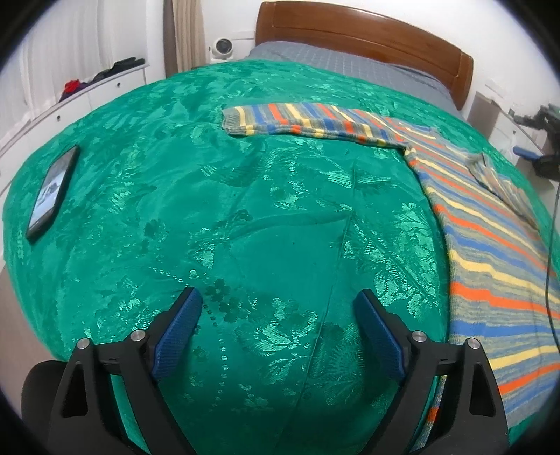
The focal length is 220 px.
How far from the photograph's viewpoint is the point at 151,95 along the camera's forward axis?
344mm

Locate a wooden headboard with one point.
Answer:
(368, 39)

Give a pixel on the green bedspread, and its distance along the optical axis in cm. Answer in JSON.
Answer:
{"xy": [210, 210], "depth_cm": 13.7}

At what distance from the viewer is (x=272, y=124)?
0.23 meters

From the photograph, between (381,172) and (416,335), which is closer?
(416,335)

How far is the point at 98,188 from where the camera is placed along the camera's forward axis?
14.0 cm

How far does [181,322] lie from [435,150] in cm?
39.0

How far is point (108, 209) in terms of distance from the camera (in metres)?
0.13

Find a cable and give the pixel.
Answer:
(549, 267)

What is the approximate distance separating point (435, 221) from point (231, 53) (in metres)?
2.08

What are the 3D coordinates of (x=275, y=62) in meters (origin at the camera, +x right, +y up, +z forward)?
(-0.008, 0.837, 0.818)

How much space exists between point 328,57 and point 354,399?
149.7cm

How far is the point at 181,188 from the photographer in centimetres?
14.9

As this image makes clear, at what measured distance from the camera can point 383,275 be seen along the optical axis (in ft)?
0.38

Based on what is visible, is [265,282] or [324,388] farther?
[265,282]

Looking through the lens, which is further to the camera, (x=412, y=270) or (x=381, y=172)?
(x=381, y=172)

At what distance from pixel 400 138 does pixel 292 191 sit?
229 mm

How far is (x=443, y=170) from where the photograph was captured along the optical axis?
0.21m

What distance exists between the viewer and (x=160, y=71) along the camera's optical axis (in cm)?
135.4

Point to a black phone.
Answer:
[51, 193]

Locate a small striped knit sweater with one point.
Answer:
(490, 231)

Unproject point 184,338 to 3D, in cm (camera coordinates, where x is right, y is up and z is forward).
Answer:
(-4.1, -4.7, 8.1)
